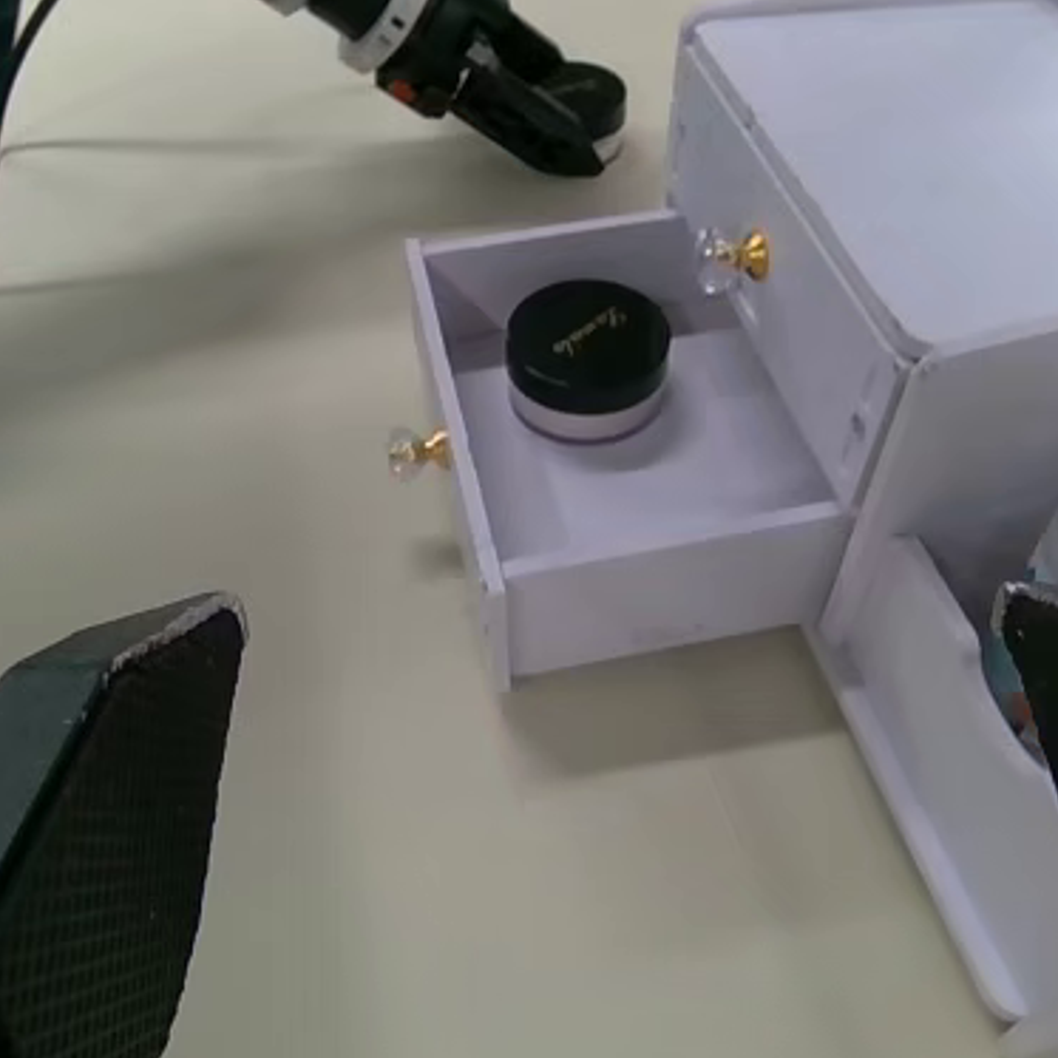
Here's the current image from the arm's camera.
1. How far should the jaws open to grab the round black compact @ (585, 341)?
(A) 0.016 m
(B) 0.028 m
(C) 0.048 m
C
